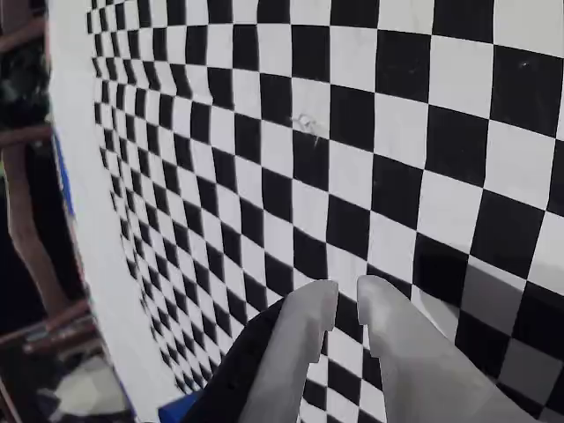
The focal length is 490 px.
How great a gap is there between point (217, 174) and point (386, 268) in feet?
0.349

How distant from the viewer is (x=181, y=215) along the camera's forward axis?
0.280m

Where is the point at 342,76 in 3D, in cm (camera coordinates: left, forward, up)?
(-0.8, 15.3, 4.3)

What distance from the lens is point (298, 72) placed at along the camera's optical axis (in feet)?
0.553

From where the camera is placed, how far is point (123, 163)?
33.6 cm

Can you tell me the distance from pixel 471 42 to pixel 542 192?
43 millimetres

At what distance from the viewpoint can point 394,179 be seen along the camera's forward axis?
0.150 metres

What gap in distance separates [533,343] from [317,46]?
11.9 centimetres

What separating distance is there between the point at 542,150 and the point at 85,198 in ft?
1.560

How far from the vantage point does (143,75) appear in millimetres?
275

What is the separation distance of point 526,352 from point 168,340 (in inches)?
12.94

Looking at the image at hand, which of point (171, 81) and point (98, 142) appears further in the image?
point (98, 142)

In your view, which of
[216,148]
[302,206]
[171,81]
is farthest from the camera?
[171,81]

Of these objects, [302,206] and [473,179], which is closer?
[473,179]

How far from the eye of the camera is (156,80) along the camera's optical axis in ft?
0.859

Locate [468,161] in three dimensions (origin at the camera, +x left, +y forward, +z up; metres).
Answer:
(-0.042, 0.128, 0.013)

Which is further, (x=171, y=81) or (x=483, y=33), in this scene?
(x=171, y=81)

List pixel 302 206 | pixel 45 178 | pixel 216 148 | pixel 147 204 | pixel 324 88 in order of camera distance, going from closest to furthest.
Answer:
pixel 324 88
pixel 302 206
pixel 216 148
pixel 147 204
pixel 45 178

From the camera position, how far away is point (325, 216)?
179 millimetres

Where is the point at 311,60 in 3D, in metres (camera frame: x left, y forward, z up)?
(0.002, 0.162, 0.051)

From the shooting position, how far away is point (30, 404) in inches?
42.38

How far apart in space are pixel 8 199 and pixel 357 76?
2.587 ft

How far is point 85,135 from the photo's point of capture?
0.409 metres
